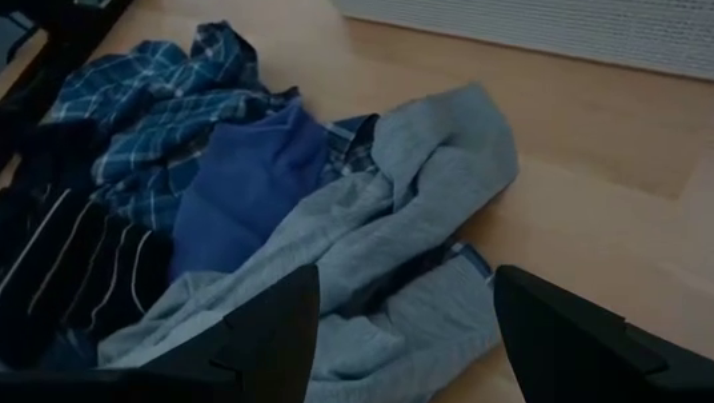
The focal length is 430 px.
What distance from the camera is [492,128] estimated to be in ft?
0.943

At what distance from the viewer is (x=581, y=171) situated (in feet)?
0.865

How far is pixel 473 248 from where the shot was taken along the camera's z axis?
25.0cm

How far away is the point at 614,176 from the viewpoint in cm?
25.5

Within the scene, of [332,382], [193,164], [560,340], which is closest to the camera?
[560,340]

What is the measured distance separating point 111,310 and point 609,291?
29.8 cm

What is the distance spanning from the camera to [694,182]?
0.236 meters

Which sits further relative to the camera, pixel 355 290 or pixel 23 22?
pixel 23 22

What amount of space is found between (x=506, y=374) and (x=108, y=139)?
0.352 m

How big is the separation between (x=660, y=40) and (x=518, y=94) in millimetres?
86

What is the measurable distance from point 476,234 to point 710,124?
0.148 m

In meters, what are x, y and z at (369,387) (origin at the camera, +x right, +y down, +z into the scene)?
(0.005, 0.076, 0.175)

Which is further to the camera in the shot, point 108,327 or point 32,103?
point 32,103

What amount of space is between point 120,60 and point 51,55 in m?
0.186

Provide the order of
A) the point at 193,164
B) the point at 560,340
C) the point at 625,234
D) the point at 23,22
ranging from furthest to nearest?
the point at 23,22 > the point at 193,164 > the point at 625,234 > the point at 560,340

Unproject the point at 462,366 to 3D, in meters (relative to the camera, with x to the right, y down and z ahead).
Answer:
(0.051, 0.078, 0.203)

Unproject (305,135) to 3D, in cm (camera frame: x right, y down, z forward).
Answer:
(-3.7, -4.8, 31.5)

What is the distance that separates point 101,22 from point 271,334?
0.646m

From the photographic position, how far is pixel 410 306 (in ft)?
0.725

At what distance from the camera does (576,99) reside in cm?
28.4

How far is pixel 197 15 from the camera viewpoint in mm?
508

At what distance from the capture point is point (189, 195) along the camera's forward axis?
29.2 cm
